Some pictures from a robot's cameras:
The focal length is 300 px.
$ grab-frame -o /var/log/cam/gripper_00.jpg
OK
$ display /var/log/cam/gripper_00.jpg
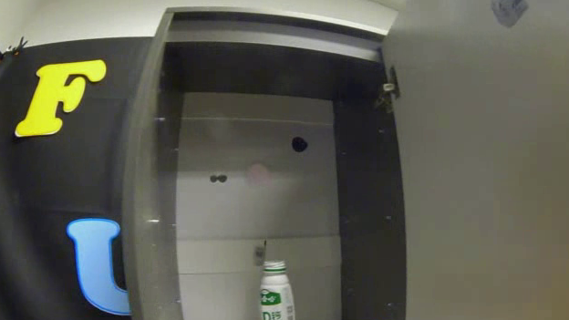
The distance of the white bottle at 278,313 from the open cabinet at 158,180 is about 30.6 cm.
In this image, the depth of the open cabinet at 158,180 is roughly 40.5 cm.
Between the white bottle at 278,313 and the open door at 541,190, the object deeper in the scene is the white bottle.
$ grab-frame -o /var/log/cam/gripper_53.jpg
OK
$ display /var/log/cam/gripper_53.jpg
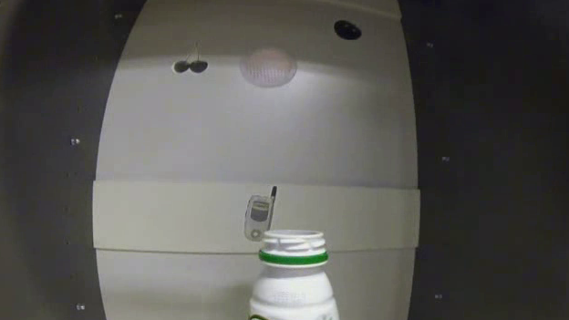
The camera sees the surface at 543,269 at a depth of 12.7 cm.
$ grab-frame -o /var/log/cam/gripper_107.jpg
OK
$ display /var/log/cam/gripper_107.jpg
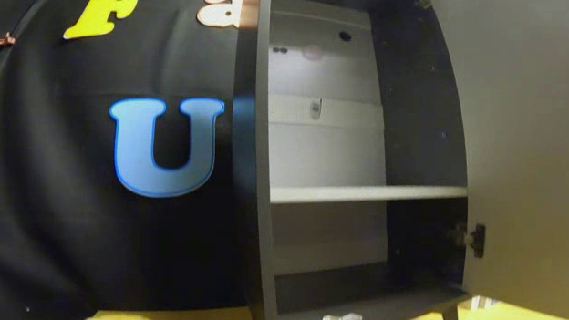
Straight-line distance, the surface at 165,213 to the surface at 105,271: 25.5 cm.
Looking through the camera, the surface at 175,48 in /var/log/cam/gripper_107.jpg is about 79.0 cm away.
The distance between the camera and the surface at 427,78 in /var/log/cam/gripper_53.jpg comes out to 31.0 cm.
